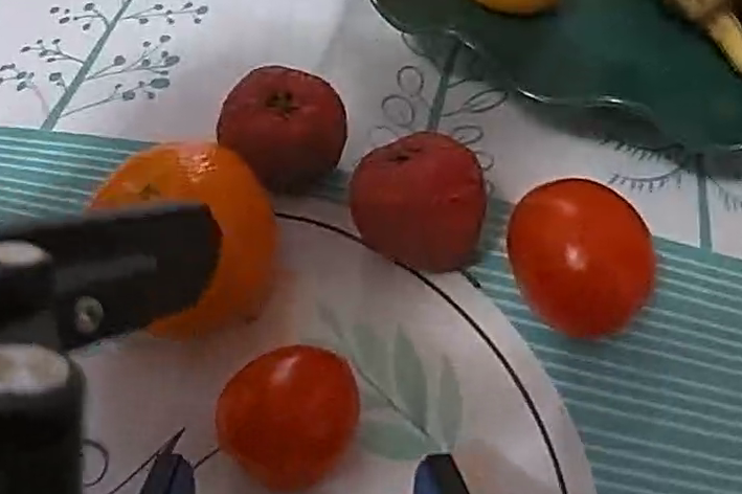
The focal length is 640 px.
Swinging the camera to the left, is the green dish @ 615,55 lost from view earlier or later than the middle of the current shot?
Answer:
earlier
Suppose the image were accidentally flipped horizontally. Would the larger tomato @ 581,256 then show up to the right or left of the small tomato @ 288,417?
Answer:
left
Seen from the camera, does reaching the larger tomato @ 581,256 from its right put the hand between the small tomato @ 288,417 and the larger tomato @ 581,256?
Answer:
no
